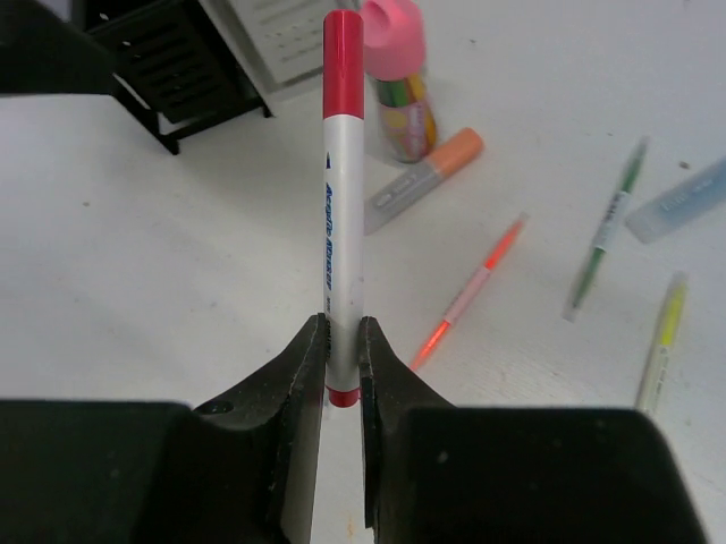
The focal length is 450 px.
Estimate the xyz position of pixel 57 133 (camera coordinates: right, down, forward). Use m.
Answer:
(-0.349, -0.166, 0.500)

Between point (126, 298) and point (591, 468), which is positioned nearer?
point (591, 468)

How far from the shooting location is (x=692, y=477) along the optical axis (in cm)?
25.2

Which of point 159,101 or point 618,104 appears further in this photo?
point 159,101

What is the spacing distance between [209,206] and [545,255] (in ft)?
0.956

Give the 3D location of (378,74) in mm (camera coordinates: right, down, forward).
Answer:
(10, -133, 286)

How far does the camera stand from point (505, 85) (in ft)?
1.241

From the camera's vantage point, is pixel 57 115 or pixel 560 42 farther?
pixel 57 115

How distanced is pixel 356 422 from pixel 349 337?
0.187 metres

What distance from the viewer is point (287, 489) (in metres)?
0.064

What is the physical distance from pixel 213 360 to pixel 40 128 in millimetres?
386

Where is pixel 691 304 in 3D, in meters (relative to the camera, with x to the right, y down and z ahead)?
(0.212, 0.017, 0.284)

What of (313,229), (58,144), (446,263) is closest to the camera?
(446,263)

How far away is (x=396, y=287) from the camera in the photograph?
337mm

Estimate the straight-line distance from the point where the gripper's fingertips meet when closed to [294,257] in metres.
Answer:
0.226

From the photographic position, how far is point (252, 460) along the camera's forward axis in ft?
0.160

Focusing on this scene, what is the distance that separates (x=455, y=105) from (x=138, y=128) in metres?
0.331

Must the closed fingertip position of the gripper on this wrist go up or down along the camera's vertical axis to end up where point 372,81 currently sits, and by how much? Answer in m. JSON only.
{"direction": "up", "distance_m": 0.151}

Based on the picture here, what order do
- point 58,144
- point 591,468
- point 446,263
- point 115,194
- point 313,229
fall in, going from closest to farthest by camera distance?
point 591,468 < point 446,263 < point 313,229 < point 115,194 < point 58,144

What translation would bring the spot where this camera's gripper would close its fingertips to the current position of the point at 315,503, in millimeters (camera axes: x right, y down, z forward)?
(-25, 134, 146)

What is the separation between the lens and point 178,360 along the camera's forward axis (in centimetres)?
35.9

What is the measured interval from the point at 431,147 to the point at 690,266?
0.660 ft

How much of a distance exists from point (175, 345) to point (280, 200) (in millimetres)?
151

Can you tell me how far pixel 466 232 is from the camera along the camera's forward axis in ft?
1.113

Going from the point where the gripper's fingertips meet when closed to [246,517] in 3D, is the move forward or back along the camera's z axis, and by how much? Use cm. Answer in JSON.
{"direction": "back", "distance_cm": 9.4}

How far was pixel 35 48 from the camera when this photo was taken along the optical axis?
15.8cm

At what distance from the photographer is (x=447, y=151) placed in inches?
13.72
